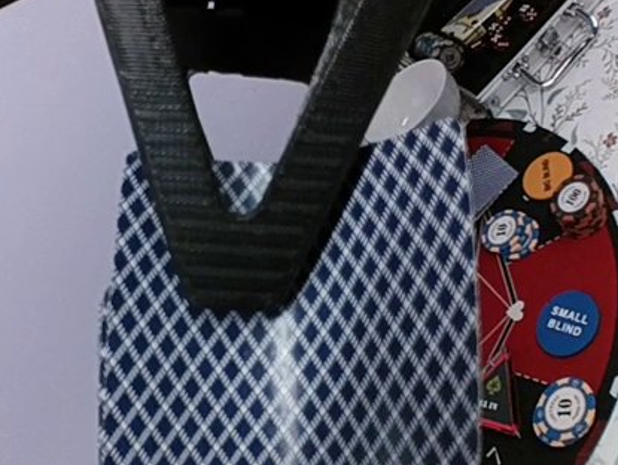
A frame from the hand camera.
Measured from the camera, pixel (32, 203) is 0.54 meters away.
From the camera's viewpoint, the farther of pixel (46, 82) and pixel (362, 289) is pixel (46, 82).
Seen from the camera, of pixel (358, 9) and pixel (255, 96) the further one is pixel (255, 96).
The depth gap between pixel (376, 425) and the farther pixel (99, 169) is 0.52 meters.
The estimated distance from pixel (99, 169) to pixel (362, 289) is 0.59 meters.
Pixel (255, 96) and pixel (376, 425) sit about 0.69 meters from each other.
A string stretched from pixel (46, 82) to pixel (32, 203) would measure 0.15 meters.
